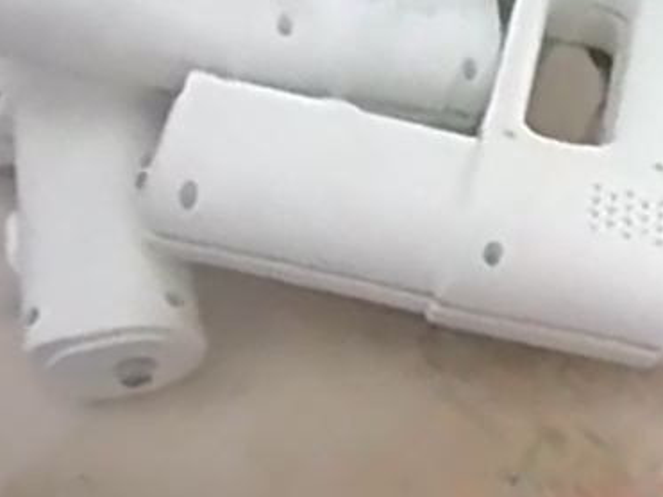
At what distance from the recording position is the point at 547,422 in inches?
20.49

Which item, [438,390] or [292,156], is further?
[438,390]

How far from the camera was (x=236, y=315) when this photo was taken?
20.76 inches

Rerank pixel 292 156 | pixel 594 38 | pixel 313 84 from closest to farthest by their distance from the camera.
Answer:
pixel 292 156 → pixel 313 84 → pixel 594 38

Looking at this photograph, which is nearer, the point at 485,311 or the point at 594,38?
the point at 485,311

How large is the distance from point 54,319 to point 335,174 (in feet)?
0.375

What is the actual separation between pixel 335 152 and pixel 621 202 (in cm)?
10.2

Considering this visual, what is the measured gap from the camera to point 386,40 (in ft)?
1.721

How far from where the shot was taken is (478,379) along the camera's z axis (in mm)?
528

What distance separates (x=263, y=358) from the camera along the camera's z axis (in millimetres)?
524

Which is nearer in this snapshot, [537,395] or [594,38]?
[537,395]

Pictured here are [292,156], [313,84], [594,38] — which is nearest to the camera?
[292,156]

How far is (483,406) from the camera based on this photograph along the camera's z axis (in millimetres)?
521

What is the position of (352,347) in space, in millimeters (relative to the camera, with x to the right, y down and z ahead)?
(8, 38, 527)

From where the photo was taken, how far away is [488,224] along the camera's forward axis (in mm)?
469

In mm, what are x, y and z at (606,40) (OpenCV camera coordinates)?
(121, -92, 594)

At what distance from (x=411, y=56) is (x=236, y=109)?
0.286 feet

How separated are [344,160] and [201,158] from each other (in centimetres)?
4.9

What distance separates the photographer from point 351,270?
19.07 inches

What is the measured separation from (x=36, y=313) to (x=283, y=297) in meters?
0.090

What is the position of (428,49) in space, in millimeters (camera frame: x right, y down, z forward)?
(37, -78, 530)

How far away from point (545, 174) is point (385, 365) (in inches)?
3.82

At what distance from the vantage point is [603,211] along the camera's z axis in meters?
0.472
